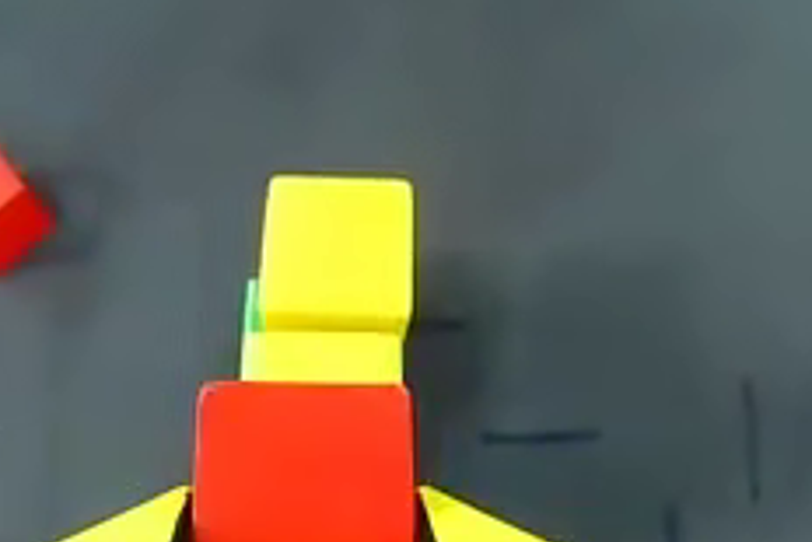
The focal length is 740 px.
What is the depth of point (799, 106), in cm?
26.8
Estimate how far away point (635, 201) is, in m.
0.251
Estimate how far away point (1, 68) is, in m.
0.283
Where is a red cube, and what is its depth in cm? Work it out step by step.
Position in the image: (302, 466)
Endpoints: (194, 487), (414, 487)
Size in the image = 414 - 194 = 220 px
Actual size ~ 3.1 cm
Depth = focal length * actual size / size in the image = 740 * 3.1 / 220 = 10.4 cm
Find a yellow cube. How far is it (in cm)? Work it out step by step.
Position in the image: (334, 236)
Endpoints: (334, 331), (340, 181)
Size in the image = sqrt((340 - 334)**2 + (331 - 181)**2) = 150 px
Actual size ~ 3.2 cm
Depth = focal length * actual size / size in the image = 740 * 3.2 / 150 = 15.8 cm
